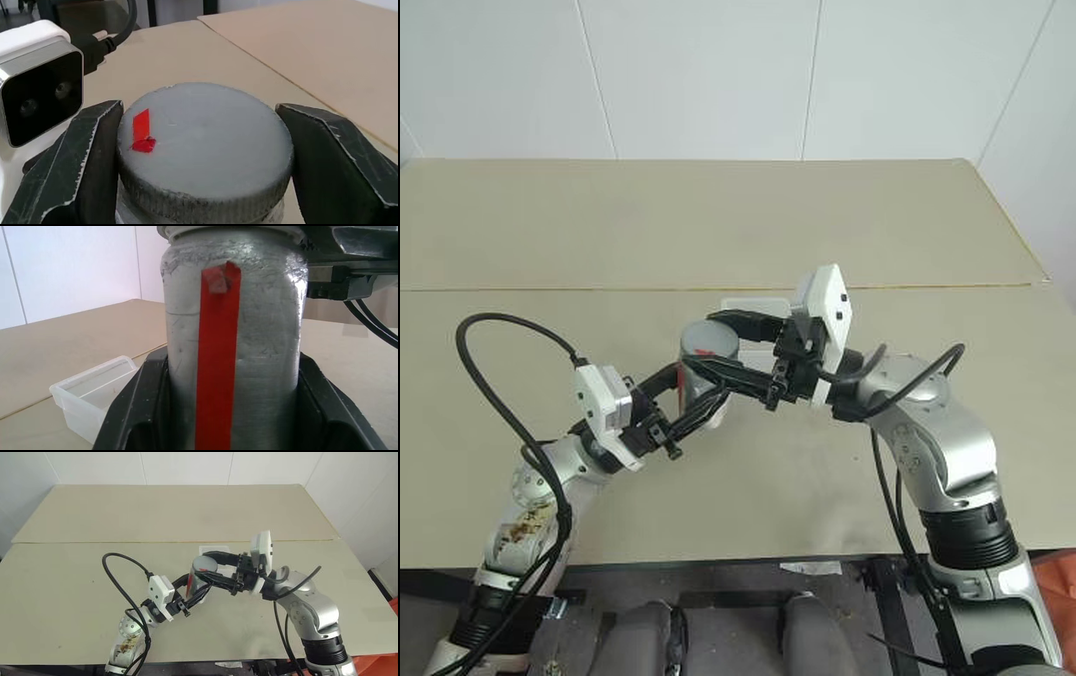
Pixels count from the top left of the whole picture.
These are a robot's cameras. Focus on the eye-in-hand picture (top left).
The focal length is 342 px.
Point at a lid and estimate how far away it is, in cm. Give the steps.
Location: (200, 145)
Edge pixels: (119, 154), (292, 154)
Size in pixels = 292 - 119 = 173 px
Actual size: about 4.2 cm
Depth = focal length * actual size / size in pixels = 342 * 4.2 / 173 = 8.3 cm
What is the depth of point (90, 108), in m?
0.089
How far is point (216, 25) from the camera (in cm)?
75.7
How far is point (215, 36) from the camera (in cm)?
69.2
